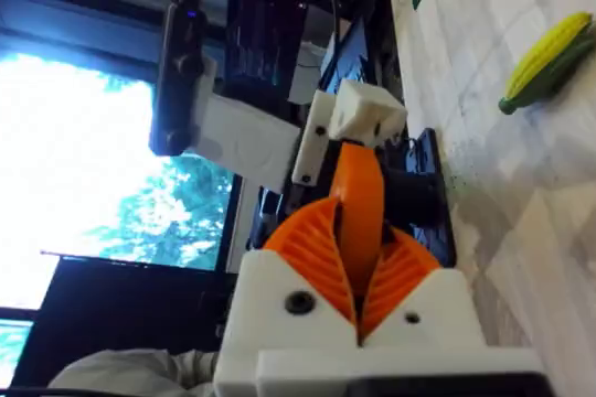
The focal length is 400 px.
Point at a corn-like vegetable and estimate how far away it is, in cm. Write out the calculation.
Position in the image: (568, 42)
Edges: (533, 49), (561, 77)
Size in the image = √((561 − 533)² + (77 − 49)²) = 40 px
Real size ≈ 3.2 cm
Depth = focal length × real size / size in the image = 400 × 3.2 / 40 = 32.0 cm
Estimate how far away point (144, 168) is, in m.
2.785
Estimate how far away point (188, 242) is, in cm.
276.6
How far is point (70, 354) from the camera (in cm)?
163.2
